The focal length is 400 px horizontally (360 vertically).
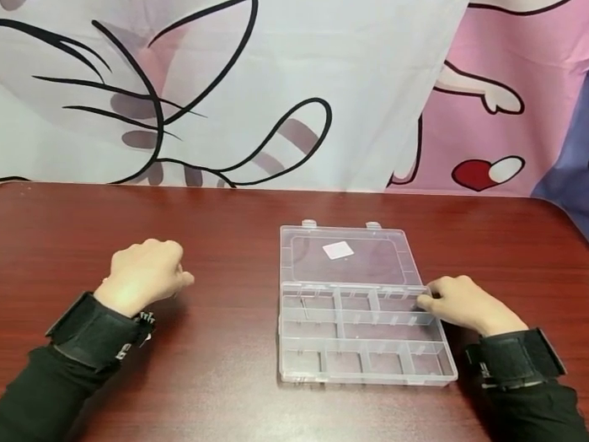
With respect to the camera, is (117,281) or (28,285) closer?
(117,281)

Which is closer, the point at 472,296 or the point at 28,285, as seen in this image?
the point at 472,296

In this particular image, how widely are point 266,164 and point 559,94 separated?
0.430 metres

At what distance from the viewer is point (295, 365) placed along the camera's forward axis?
1.556 ft

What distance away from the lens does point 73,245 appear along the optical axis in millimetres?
589

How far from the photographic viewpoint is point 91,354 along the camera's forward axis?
1.089 feet

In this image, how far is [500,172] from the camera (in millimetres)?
701

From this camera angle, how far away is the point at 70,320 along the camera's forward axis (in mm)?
336

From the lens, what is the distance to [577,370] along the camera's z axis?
1.658 ft

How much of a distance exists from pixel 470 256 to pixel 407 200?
0.530 ft

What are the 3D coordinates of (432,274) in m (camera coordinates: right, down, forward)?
(0.204, 0.088, 0.611)

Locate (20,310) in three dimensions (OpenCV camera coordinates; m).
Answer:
(-0.343, 0.123, 0.488)

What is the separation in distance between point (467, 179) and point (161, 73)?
532 millimetres

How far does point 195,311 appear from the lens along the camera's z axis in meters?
0.517

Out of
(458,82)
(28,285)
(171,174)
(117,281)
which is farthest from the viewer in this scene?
(171,174)

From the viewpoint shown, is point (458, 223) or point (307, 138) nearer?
point (307, 138)

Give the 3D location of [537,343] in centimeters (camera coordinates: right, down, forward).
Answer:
(23.9, 13.4, 41.1)

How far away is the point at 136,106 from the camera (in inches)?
22.62

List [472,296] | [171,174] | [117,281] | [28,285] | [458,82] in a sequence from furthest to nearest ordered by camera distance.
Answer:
1. [171,174]
2. [458,82]
3. [28,285]
4. [472,296]
5. [117,281]

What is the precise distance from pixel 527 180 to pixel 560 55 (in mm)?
260

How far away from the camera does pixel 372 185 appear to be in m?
0.717

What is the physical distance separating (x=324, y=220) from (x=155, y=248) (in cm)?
34.3

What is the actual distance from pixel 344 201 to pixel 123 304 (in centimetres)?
46.4
